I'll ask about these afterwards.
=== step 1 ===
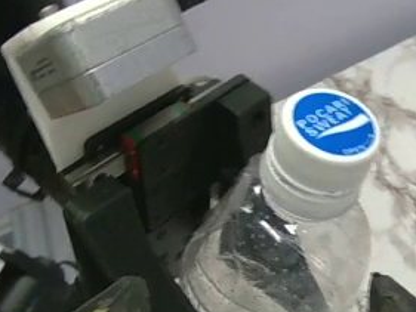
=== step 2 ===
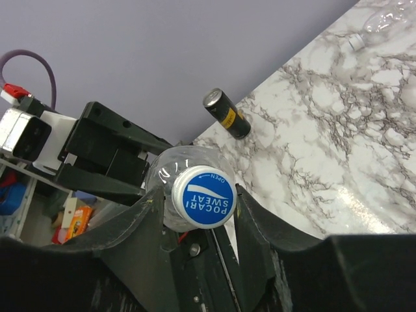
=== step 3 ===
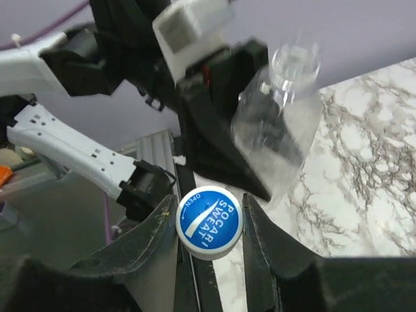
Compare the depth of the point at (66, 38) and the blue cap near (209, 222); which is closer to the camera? The blue cap near (209, 222).
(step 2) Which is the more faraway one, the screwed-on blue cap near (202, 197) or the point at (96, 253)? The screwed-on blue cap near (202, 197).
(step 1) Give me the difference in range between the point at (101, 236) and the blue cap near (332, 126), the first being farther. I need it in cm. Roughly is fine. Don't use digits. Four centimetres.
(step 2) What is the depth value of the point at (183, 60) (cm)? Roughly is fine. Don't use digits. Sixty-eight centimetres.
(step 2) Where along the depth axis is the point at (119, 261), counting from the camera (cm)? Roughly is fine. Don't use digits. Seven centimetres.
